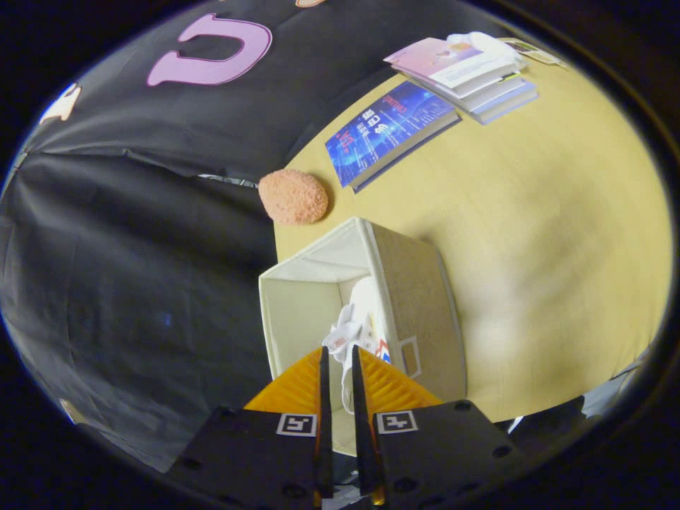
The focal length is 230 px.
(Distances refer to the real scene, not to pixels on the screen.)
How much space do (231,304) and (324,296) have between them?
14.74 inches

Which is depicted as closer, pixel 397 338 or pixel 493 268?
pixel 397 338

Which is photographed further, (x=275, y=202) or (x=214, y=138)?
(x=214, y=138)

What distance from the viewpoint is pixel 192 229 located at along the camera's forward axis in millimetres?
601

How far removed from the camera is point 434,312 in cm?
22.2

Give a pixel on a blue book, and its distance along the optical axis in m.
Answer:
[387,131], 0.358 m

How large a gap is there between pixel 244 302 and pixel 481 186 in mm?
657

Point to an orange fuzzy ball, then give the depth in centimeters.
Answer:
(293, 196), 44.6 centimeters

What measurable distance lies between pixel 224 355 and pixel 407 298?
1.883ft

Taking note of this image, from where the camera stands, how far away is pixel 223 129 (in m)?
0.56

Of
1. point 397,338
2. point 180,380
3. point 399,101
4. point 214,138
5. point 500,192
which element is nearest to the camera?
point 397,338

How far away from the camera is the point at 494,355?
9.10 inches

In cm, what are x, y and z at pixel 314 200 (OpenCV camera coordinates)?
(-5.0, -12.3, 44.7)

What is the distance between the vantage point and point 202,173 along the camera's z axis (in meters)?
0.67

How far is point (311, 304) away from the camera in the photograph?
34.9 cm

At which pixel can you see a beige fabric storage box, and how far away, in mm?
(420, 297), 209 mm

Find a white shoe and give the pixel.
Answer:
(366, 306)

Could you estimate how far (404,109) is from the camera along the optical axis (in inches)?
13.12

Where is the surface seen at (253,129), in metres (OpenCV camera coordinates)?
(-0.273, -0.458, 0.599)

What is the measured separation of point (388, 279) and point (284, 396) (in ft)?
0.41

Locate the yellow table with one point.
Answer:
[553, 248]

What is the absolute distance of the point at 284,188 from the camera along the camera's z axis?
1.492ft
